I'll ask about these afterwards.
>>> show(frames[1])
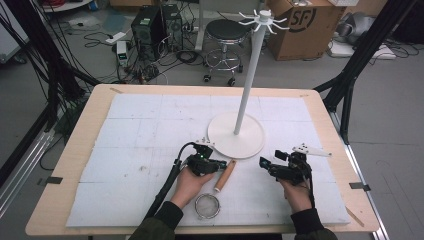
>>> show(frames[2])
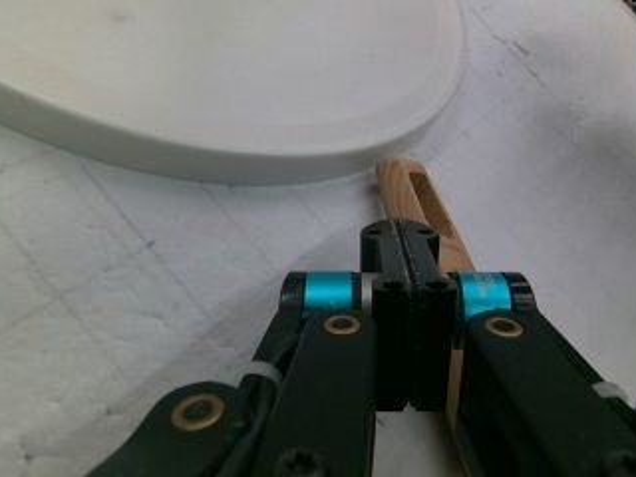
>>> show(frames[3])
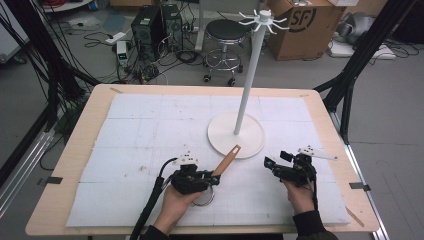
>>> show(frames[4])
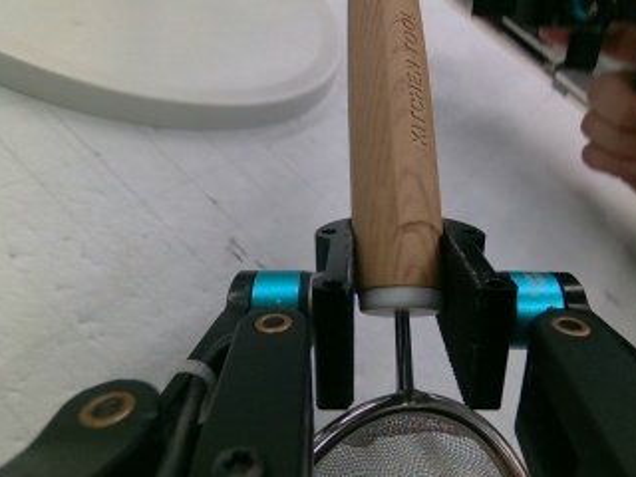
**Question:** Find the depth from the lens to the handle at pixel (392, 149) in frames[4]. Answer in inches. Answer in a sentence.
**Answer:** I'd say 3.3 inches.

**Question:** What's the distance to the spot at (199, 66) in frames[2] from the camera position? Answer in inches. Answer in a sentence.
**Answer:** I'd estimate 4.5 inches.

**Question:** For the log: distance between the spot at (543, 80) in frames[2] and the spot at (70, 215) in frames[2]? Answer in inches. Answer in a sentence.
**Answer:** I get 8.5 inches.

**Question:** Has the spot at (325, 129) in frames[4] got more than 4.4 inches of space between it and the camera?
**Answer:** yes

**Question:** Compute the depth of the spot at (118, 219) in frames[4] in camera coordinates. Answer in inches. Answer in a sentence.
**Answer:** The depth is 5.5 inches.

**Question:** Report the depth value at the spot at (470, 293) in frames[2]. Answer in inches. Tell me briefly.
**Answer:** 3.1 inches, roughly.

